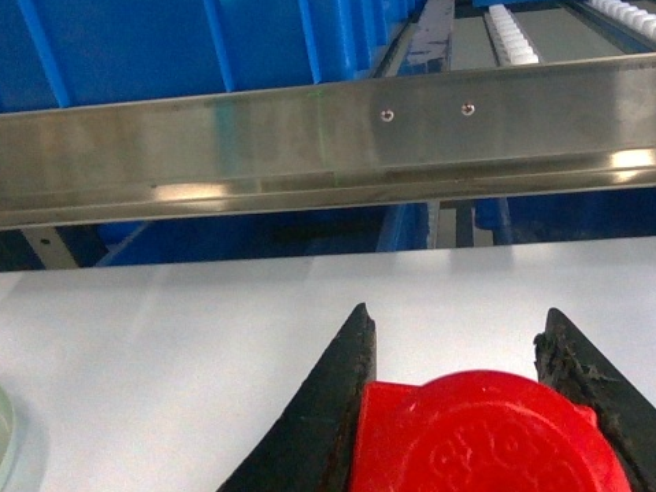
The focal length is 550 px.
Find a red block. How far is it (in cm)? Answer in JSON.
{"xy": [485, 450], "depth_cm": 6.3}
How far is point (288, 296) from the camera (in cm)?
47.5
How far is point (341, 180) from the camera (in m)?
0.417
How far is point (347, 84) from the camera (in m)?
0.375
